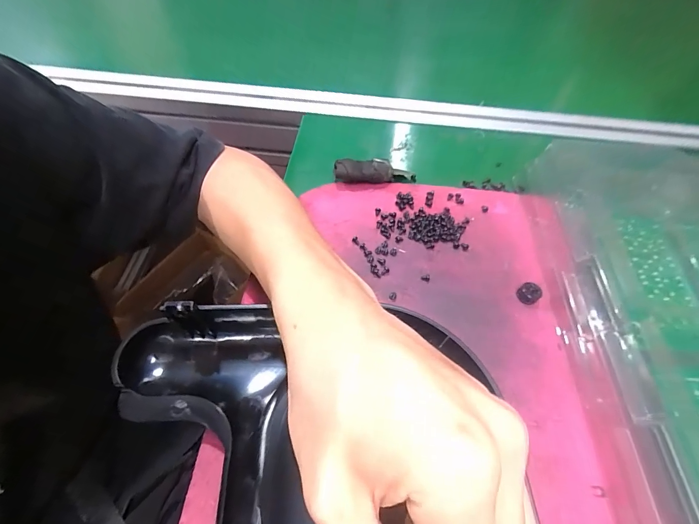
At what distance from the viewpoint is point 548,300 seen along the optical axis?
0.251 metres

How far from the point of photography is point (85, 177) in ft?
0.715

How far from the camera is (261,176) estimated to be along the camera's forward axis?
0.246 metres

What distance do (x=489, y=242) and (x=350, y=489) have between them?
8.71 inches

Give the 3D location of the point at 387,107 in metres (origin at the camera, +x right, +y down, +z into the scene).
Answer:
(0.043, -0.171, 0.382)

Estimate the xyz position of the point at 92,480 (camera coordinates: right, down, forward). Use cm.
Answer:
(-22.2, 18.9, 29.8)

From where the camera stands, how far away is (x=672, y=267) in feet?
0.796

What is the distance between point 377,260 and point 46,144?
0.717 feet

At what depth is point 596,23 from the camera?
0.820 meters

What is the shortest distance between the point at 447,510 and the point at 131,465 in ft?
1.096

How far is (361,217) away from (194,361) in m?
0.163

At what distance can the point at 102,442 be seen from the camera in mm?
301

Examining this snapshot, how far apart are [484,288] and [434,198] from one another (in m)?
0.088

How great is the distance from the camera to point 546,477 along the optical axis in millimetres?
191

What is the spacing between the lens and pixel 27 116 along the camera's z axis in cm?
19.1

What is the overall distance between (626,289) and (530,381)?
0.090 metres

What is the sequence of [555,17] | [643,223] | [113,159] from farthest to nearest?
[555,17], [643,223], [113,159]

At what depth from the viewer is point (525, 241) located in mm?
278

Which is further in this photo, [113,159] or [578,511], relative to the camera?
[113,159]

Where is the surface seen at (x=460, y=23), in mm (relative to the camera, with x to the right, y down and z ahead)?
(207, -445, 640)

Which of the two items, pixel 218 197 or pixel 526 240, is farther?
pixel 526 240

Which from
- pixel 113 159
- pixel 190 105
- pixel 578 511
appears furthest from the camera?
pixel 190 105
